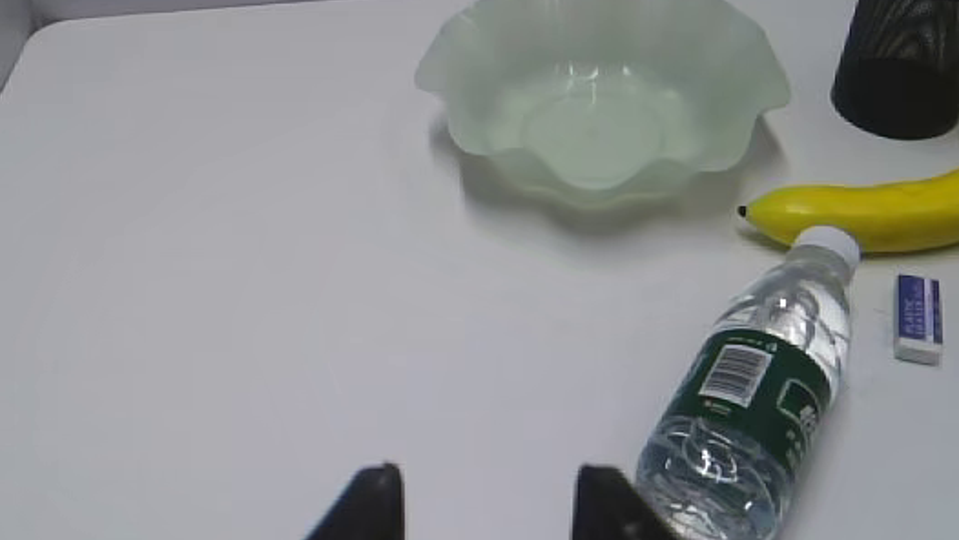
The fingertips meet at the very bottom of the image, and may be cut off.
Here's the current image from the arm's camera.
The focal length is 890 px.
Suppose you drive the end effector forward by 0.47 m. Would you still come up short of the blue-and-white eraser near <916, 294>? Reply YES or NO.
NO

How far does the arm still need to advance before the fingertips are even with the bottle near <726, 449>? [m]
0.198 m

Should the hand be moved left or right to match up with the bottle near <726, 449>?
Right

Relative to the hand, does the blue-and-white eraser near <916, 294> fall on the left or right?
Right

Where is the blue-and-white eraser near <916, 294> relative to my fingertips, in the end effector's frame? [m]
Right 0.220 m, down 0.093 m, forward 0.321 m

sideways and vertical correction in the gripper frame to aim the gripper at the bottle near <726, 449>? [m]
Right 0.096 m, down 0.108 m

